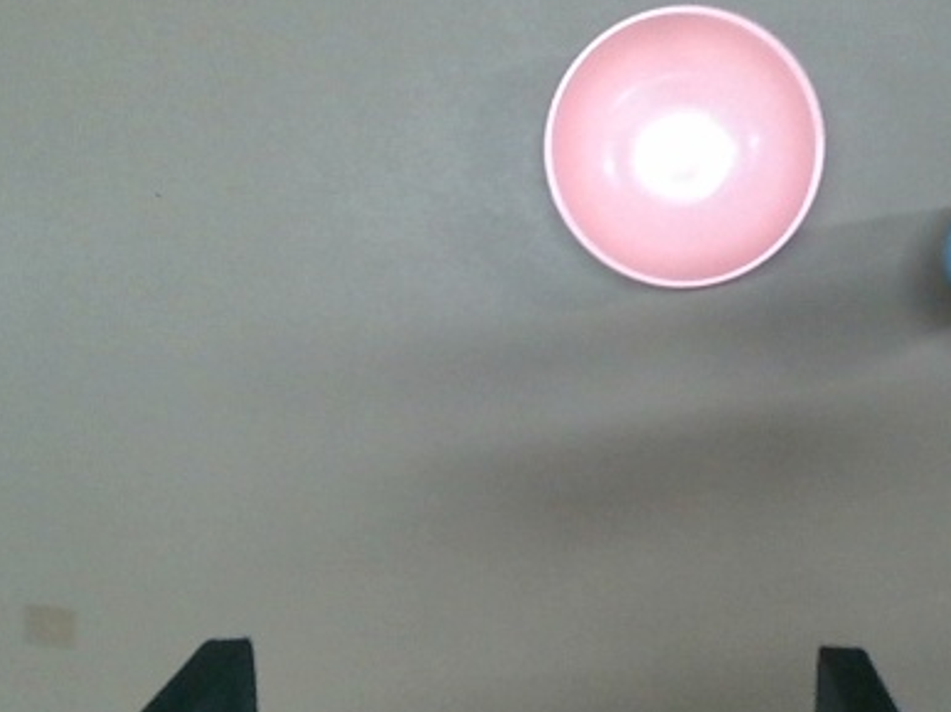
How far are the tips of the gripper jaws from the bowl at (686, 129) (centimetres)? Answer in a sentence.
It's 38.2 centimeters.
